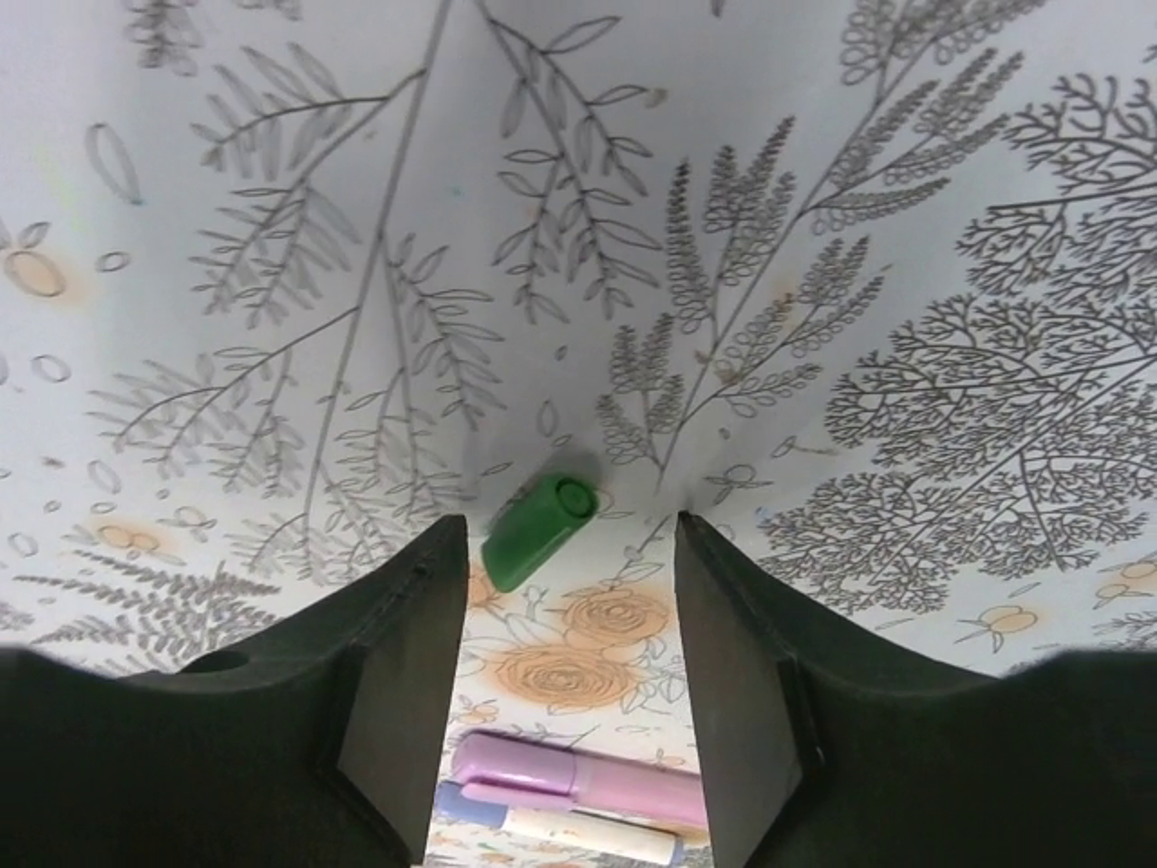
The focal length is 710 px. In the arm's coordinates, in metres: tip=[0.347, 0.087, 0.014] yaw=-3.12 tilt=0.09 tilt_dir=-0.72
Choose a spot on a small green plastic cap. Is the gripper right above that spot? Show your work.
Small green plastic cap: at (561, 505)
Spot straight below the gripper: (572, 533)
Offset right in the image ≈ -0.002 m
Offset up in the image ≈ 0.012 m
Image right, in the arm's axes = (cos(yaw), sin(yaw)) = (cos(-3.12), sin(-3.12)) = (-1.000, -0.022)
Image up, in the arm's axes = (-sin(yaw), cos(yaw)) = (0.022, -1.000)
Move = offset right × image right + offset up × image up = -0.002 × (-1.000, -0.022) + 0.012 × (0.022, -1.000) = (0.002, -0.012) m
Goal = tip + move = (0.347, 0.087) + (0.002, -0.012) = (0.349, 0.075) m
Distance to move = √(0.002² + (-0.012)²) = 0.012 m
Lined up (within 0.02 m)? 0.012 < 0.02, so yes
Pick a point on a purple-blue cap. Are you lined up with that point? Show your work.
Purple-blue cap: at (496, 818)
Spot straight below the gripper: (572, 533)
Offset right in the image ≈ -0.034 m
Offset up in the image ≈ -0.201 m
Image right, in the arm's axes = (cos(yaw), sin(yaw)) = (cos(-3.12), sin(-3.12)) = (-1.000, -0.022)
Image up, in the arm's axes = (-sin(yaw), cos(yaw)) = (0.022, -1.000)
Move = offset right × image right + offset up × image up = -0.034 × (-1.000, -0.022) + (-0.201) × (0.022, -1.000) = (0.030, 0.202) m
Goal = tip + move = (0.347, 0.087) + (0.030, 0.202) = (0.377, 0.289) m
Distance to move = √(0.030² + 0.202²) = 0.204 m
Lined up (within 0.02 m)? 0.204 ≥ 0.02, so no
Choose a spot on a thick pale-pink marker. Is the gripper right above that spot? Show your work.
Thick pale-pink marker: at (499, 769)
Spot straight below the gripper: (572, 533)
Offset right in the image ≈ -0.026 m
Offset up in the image ≈ -0.129 m
Image right, in the arm's axes = (cos(yaw), sin(yaw)) = (cos(-3.12), sin(-3.12)) = (-1.000, -0.022)
Image up, in the arm's axes = (-sin(yaw), cos(yaw)) = (0.022, -1.000)
Move = offset right × image right + offset up × image up = -0.026 × (-1.000, -0.022) + (-0.129) × (0.022, -1.000) = (0.023, 0.130) m
Goal = tip + move = (0.347, 0.087) + (0.023, 0.130) = (0.370, 0.217) m
Distance to move = √(0.023² + 0.130²) = 0.132 m
Lined up (within 0.02 m)? 0.132 ≥ 0.02, so no
